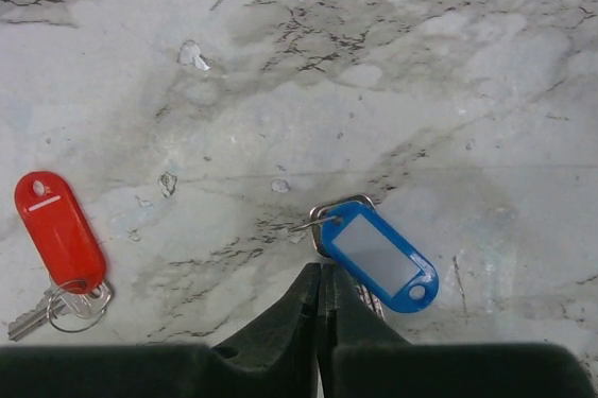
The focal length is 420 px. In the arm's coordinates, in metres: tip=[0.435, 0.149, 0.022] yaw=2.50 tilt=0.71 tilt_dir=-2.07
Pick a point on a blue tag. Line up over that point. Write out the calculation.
Blue tag: pixel (359, 240)
Where the gripper would land: (324, 268)
Offset right in the picture ≈ 0.013 m
Offset up in the picture ≈ 0.011 m
Picture right, in the arm's axes = (cos(yaw), sin(yaw)) = (cos(2.50), sin(2.50)) = (-0.801, 0.598)
Picture up, in the arm's axes = (-sin(yaw), cos(yaw)) = (-0.598, -0.801)
Move = offset right × picture right + offset up × picture up = 0.013 × (-0.801, 0.598) + 0.011 × (-0.598, -0.801) = (-0.017, -0.001) m
New position = tip + move = (0.435, 0.149) + (-0.017, -0.001) = (0.418, 0.148) m
Distance to move = √((-0.017)² + (-0.001)²) = 0.017 m
Lined up to begin with (within 0.02 m)? 0.017 < 0.02, so yes
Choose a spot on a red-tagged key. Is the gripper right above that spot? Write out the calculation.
Red-tagged key: pixel (53, 218)
Where the gripper would land: (324, 268)
Offset right in the picture ≈ -0.102 m
Offset up in the picture ≈ 0.018 m
Picture right, in the arm's axes = (cos(yaw), sin(yaw)) = (cos(2.50), sin(2.50)) = (-0.801, 0.598)
Picture up, in the arm's axes = (-sin(yaw), cos(yaw)) = (-0.598, -0.801)
Move = offset right × picture right + offset up × picture up = -0.102 × (-0.801, 0.598) + 0.018 × (-0.598, -0.801) = (0.071, -0.075) m
New position = tip + move = (0.435, 0.149) + (0.071, -0.075) = (0.506, 0.074) m
Distance to move = √(0.071² + (-0.075)²) = 0.103 m
Lined up (within 0.02 m)? 0.103 ≥ 0.02, so no
